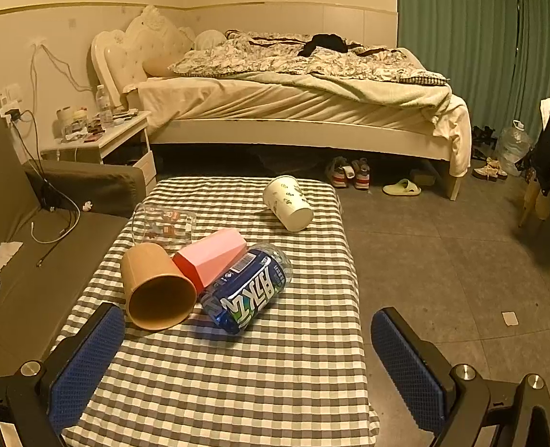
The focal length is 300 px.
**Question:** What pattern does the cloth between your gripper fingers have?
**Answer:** It has a black and white checkered pattern.

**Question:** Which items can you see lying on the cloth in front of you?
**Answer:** Brown cup, pink object, blue-labelled bottle, white cup, clear container

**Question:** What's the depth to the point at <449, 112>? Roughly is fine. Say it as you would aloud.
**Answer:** One hundred thirty-one centimetres.

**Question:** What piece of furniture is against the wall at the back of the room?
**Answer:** A bed

